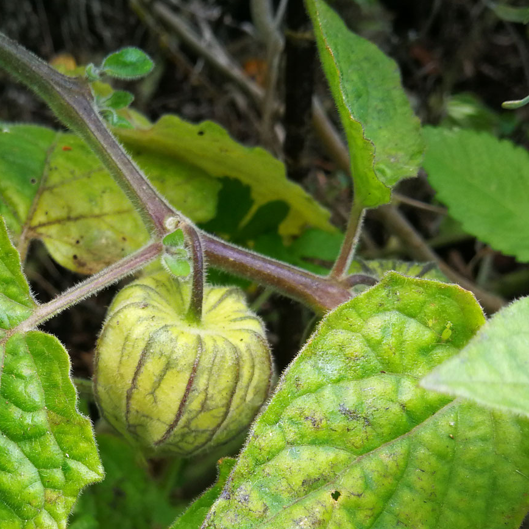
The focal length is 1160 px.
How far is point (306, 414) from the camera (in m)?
0.171
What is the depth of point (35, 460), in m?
0.188
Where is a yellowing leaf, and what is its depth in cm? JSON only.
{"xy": [58, 189], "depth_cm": 24.1}
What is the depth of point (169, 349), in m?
0.189
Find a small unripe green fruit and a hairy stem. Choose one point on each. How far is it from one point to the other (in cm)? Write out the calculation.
Small unripe green fruit: pixel (181, 365), depth ≈ 18.9 cm
Hairy stem: pixel (114, 156), depth ≈ 20.6 cm
Difference across the image ≈ 3.9 cm
Depth difference = 20.6 − 18.9 = 1.7 cm
Straight-line distance = √(difference across the image² + depth difference²) = √(3.9² + 1.7²) = 4.3 cm
